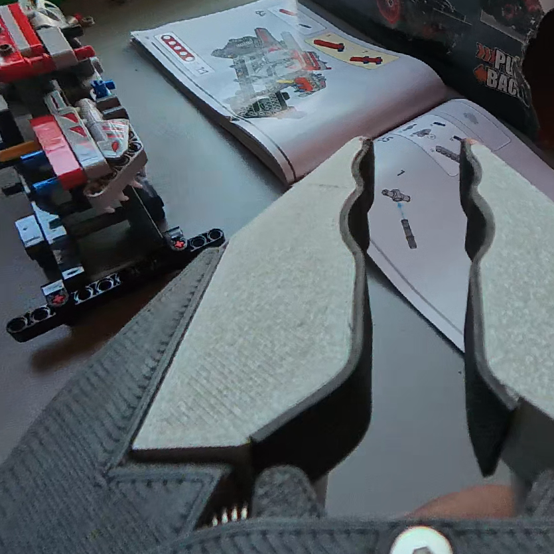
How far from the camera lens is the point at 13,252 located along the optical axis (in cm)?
29.2

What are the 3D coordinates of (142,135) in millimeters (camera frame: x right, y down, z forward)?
(-73, -86, 336)

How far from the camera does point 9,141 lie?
0.29 meters

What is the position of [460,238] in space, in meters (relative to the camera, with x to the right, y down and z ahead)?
(0.093, -0.020, 0.257)

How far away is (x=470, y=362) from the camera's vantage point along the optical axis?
0.08m

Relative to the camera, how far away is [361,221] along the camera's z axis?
4.40 inches

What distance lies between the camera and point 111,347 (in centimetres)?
8.7

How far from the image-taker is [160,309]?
0.09 meters

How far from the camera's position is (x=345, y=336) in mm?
80

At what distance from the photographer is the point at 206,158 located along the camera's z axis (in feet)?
1.05

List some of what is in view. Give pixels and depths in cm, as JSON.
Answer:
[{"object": "half-built model", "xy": [58, 130], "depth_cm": 23.1}]
